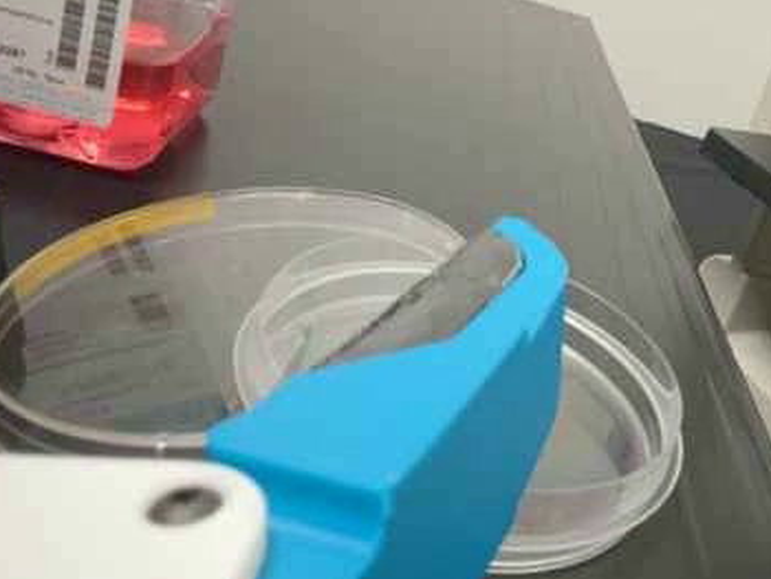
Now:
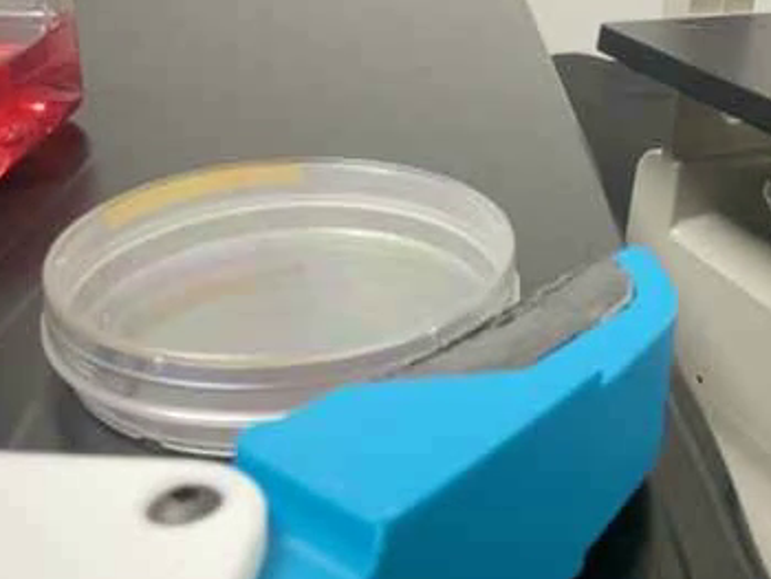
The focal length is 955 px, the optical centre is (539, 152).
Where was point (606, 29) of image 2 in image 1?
[716, 136]
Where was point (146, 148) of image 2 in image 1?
[274, 161]
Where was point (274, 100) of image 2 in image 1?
[389, 131]
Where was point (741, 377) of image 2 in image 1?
hidden
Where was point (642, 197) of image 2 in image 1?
hidden
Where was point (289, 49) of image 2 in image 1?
[395, 73]
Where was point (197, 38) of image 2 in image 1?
[306, 39]
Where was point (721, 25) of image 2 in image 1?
out of view
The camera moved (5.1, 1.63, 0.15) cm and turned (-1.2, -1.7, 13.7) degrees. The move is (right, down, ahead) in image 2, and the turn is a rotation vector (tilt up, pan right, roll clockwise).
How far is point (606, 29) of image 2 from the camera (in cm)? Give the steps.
Same point in image 1: (716, 136)
Lens distortion: small
Corrected for the turn = (716, 136) rotated by (1.2, 1.7, -13.7) degrees = (734, 71)
Parallax in x = 734 − 606 = 128 px
Pixels from centre = 734 − 539 = 195 px
Depth = (focal length × move right − pixels from centre × move ahead) ÷ parallax = (955 × 5.1 − 195 × 0.15) ÷ 128 = (4870.5 − 29.25) ÷ 128 = 4841.25 ÷ 128 = 37.8 cm
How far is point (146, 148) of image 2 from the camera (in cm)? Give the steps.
Same point in image 1: (274, 161)
Lens distortion: small
Corrected for the turn = (274, 161) rotated by (1.2, 1.7, -13.7) degrees = (311, 200)
Parallax in x = 311 − 146 = 165 px
Pixels from centre = 311 − 539 = -228 px
Depth = (focal length × move right − pixels from centre × move ahead) ÷ parallax = (955 × 5.1 − (-228) × 0.15) ÷ 165 = (4870.5 − (-34.2)) ÷ 165 = 4904.7 ÷ 165 = 29.7 cm
